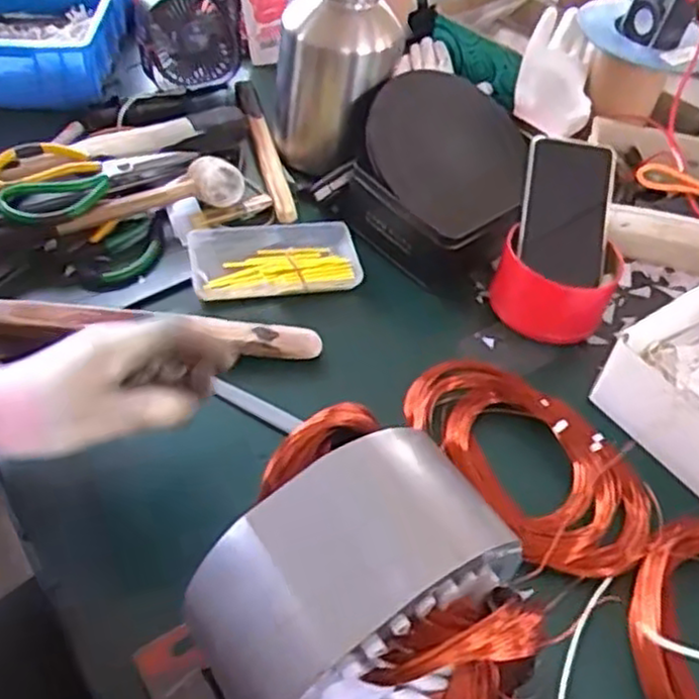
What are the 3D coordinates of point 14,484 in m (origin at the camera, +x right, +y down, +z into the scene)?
(-0.237, 0.095, 0.517)

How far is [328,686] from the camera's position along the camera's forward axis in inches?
12.30

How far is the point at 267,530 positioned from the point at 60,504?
272 millimetres

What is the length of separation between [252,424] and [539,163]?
37.1 centimetres

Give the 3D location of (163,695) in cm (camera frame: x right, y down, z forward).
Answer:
(-10.6, 19.6, 42.5)

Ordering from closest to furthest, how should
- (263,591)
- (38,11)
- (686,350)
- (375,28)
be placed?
(263,591) → (686,350) → (375,28) → (38,11)

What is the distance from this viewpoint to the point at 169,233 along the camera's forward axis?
0.729 m

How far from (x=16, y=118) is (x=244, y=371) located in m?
0.466

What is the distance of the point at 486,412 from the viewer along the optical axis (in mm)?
602

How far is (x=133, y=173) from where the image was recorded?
0.723 metres

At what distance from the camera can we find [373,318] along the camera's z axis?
0.698m

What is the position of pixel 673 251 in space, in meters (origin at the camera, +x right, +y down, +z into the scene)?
(0.325, -0.100, 0.744)

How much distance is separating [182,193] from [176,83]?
0.245 metres

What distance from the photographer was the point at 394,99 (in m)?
0.716

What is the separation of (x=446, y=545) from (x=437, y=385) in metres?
0.309

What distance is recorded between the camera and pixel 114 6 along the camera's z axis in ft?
2.883

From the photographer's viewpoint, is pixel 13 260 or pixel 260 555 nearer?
pixel 260 555

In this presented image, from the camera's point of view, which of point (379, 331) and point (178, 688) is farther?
point (379, 331)

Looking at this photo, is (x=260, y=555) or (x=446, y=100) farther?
(x=446, y=100)

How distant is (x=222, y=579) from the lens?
322 mm

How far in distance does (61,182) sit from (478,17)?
23.66 inches

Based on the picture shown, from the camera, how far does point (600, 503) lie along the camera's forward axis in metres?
0.517

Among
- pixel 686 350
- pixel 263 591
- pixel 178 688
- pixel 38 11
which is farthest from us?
pixel 38 11
